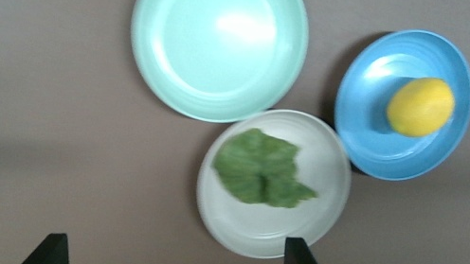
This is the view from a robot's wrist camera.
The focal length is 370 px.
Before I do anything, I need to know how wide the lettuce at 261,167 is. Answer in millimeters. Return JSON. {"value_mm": 98}
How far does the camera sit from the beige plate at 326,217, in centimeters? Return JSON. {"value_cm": 48.9}
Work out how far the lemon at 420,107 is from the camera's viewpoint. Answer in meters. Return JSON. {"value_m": 0.435}
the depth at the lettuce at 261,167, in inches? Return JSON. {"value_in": 17.7}
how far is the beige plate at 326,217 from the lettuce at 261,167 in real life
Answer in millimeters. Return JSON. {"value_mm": 125}
